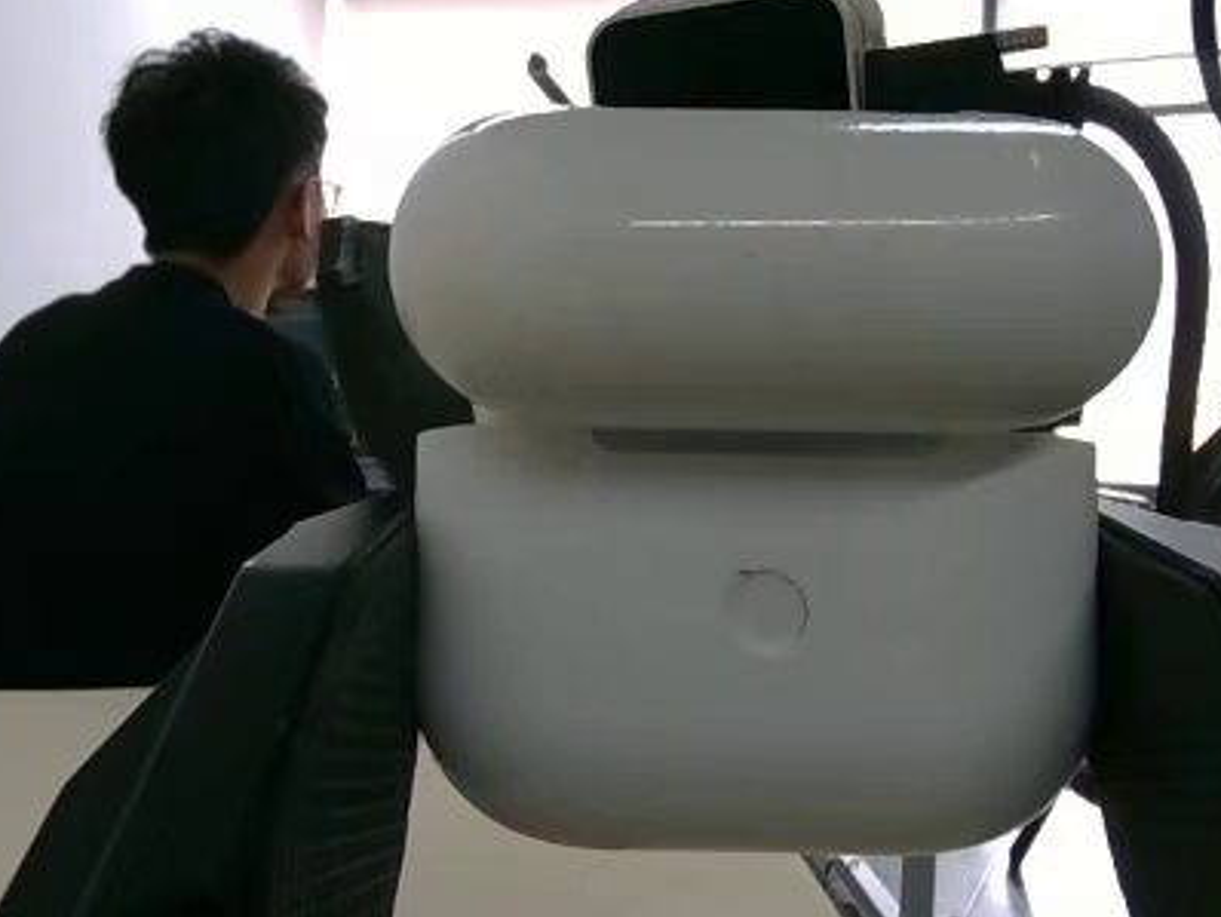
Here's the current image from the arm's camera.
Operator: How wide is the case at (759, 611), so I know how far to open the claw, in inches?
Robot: Something like 1.9 in.
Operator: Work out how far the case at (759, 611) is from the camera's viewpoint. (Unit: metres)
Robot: Maybe 0.086 m.
